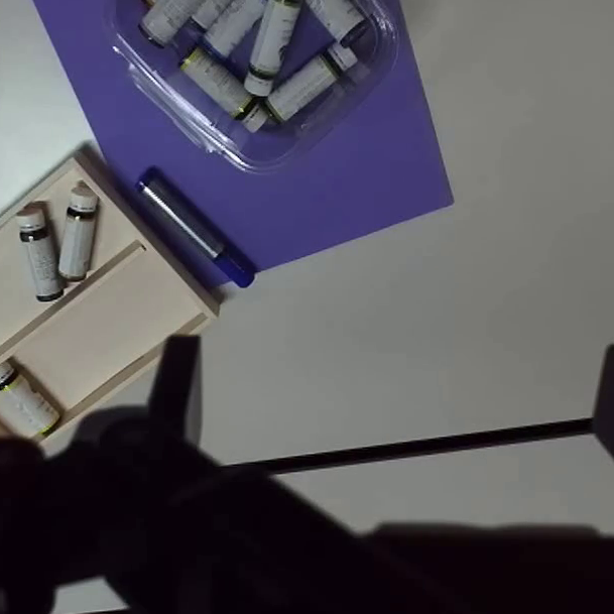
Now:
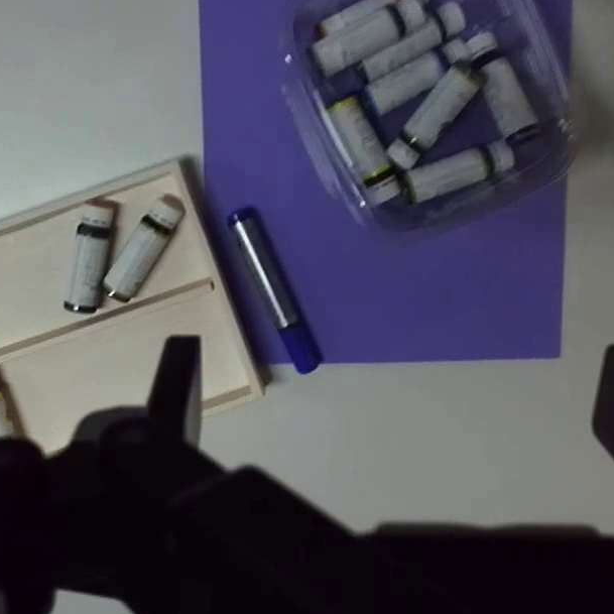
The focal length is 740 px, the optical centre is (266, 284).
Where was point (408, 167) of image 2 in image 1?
[267, 94]
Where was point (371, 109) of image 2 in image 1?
[216, 55]
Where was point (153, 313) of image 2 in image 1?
[108, 281]
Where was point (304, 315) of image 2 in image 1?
[230, 240]
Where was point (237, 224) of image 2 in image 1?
[144, 188]
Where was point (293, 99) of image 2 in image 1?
[149, 66]
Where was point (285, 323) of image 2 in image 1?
[215, 253]
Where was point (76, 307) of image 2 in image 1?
[46, 297]
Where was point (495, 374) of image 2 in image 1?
[404, 234]
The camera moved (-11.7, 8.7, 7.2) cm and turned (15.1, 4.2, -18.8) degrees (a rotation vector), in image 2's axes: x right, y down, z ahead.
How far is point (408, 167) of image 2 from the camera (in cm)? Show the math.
In image 1: (267, 94)
Lens distortion: small
Corrected for the turn = (267, 94) rotated by (-15.1, -4.2, 18.8) degrees = (242, 291)
Disparity in x = 242 - 408 = -166 px
Pixels from centre = 242 - 266 = -24 px
Depth = (focal length * move right - pixels from centre * move ahead) / disparity = (740 * (-11.7) - (-24) * 7.2) / (-166) = (-8658 - (-172.8)) / (-166) = -8485.2 / (-166) = 51.1 cm
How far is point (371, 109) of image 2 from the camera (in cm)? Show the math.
In image 1: (216, 55)
Lens distortion: small
Corrected for the turn = (216, 55) rotated by (-15.1, -4.2, 18.8) degrees = (208, 241)
Disparity in x = 208 - 371 = -163 px
Pixels from centre = 208 - 266 = -58 px
Depth = (focal length * move right - pixels from centre * move ahead) / disparity = (740 * (-11.7) - (-58) * 7.2) / (-163) = (-8658 - (-417.6)) / (-163) = -8240.4 / (-163) = 50.6 cm
